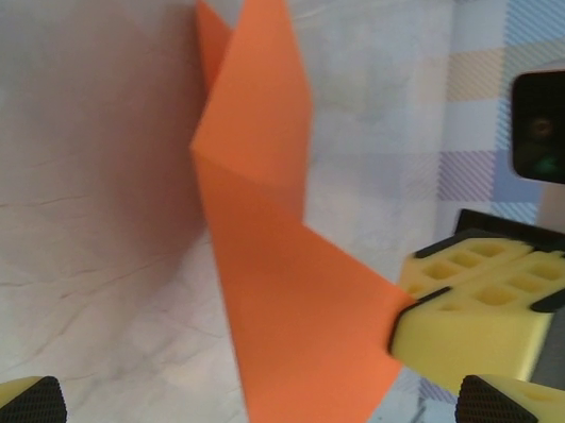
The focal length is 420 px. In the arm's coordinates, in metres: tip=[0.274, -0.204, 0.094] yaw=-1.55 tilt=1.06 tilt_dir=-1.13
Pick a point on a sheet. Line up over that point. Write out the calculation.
Sheet: at (283, 303)
Where the gripper would land: (48, 336)
Offset right in the image ≈ 0.020 m
Offset up in the image ≈ 0.017 m
Image right, in the arm's axes = (cos(yaw), sin(yaw)) = (cos(-1.55), sin(-1.55)) = (0.021, -1.000)
Image up, in the arm's axes = (-sin(yaw), cos(yaw)) = (1.000, 0.021)
Move = offset right · image right + offset up · image up = 0.020 · (0.021, -1.000) + 0.017 · (1.000, 0.021) = (0.017, -0.020) m
Target = tip + move = (0.274, -0.204) + (0.017, -0.020) = (0.291, -0.224) m
Length of the move = √(0.017² + (-0.020)²) = 0.026 m
Already lined up (within 0.02 m)? 0.026 ≥ 0.02, so no
